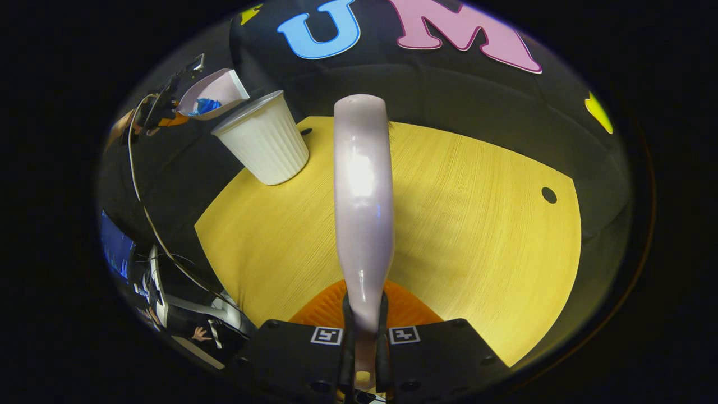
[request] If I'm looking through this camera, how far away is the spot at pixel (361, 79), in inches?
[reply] approximately 14.1 inches
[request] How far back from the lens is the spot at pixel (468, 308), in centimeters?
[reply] approximately 18.3 centimeters
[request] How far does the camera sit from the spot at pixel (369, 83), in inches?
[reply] approximately 14.1 inches
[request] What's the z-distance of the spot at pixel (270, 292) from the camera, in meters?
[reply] approximately 0.256 meters
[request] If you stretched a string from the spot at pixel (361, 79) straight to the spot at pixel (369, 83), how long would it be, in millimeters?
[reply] approximately 27 millimeters
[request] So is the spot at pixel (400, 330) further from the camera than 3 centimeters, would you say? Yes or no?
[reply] yes
